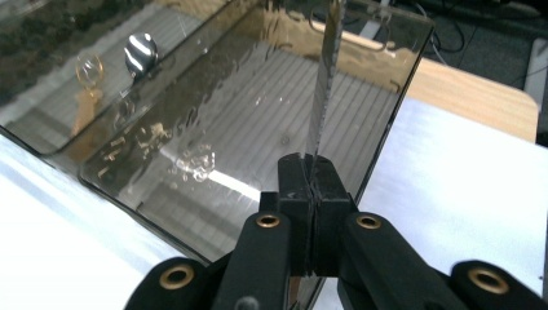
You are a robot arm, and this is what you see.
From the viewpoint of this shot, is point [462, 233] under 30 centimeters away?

Yes.

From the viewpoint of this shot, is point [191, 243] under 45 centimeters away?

Yes.

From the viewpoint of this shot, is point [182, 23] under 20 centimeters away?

No.

